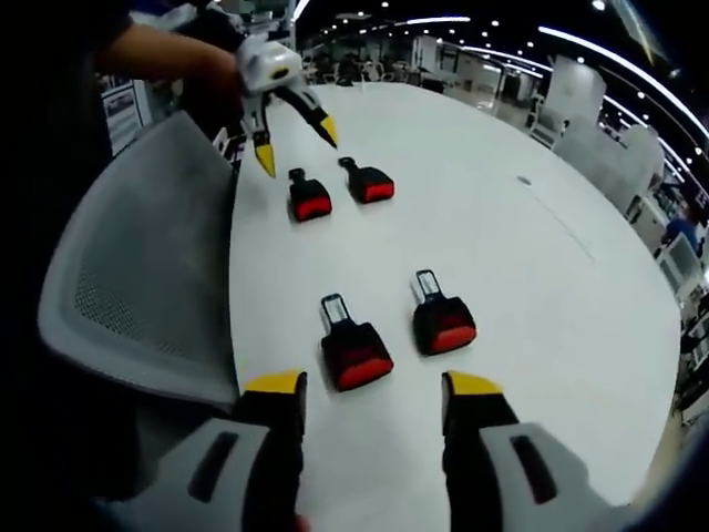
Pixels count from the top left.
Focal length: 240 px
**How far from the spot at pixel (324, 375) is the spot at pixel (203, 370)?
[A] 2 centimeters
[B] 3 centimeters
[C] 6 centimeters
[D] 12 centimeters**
[D] 12 centimeters

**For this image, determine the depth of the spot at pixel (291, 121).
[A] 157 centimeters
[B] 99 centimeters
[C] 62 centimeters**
[C] 62 centimeters

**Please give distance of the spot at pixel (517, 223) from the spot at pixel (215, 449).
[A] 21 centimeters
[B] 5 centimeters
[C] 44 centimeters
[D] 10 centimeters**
[C] 44 centimeters

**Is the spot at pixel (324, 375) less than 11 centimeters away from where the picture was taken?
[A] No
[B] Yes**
[A] No

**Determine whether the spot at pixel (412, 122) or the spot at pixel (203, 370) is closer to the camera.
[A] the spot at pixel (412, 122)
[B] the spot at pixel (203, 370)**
[B] the spot at pixel (203, 370)

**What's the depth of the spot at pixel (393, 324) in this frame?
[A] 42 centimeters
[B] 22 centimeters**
[B] 22 centimeters

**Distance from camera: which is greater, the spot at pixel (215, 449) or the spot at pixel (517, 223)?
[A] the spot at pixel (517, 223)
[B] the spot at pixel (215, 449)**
[A] the spot at pixel (517, 223)

